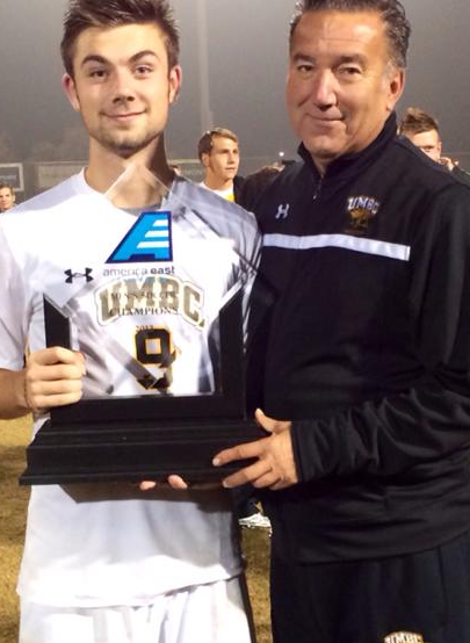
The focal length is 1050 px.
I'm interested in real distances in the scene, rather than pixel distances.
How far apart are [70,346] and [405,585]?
815mm

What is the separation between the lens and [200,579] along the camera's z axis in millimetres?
2172

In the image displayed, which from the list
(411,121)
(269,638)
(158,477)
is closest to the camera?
(158,477)

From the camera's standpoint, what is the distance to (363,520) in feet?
6.76

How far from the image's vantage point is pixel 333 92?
209 cm

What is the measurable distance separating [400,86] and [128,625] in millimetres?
1247

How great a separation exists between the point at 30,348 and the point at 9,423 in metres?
6.78

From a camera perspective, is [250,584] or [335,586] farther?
[250,584]

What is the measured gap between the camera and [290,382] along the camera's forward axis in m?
2.11

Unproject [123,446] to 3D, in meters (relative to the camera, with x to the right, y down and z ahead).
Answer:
(-0.21, 0.24, 1.97)

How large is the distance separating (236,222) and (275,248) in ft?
0.33

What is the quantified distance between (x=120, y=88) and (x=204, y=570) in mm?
993

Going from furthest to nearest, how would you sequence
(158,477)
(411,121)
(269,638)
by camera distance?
(411,121)
(269,638)
(158,477)

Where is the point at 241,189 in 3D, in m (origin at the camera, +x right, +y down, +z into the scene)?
(0.04, -0.71, 5.80)

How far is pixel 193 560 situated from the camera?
2.17 meters

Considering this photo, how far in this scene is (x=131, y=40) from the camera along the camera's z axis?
2.11 meters

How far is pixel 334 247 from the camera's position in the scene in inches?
81.1

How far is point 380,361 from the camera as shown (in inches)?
81.3

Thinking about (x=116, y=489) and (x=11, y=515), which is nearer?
(x=116, y=489)

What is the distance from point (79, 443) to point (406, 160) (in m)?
0.85

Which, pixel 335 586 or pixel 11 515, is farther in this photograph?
pixel 11 515

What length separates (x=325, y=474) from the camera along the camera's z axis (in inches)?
78.2

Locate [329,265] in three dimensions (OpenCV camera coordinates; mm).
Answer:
(184, -109, 2061)
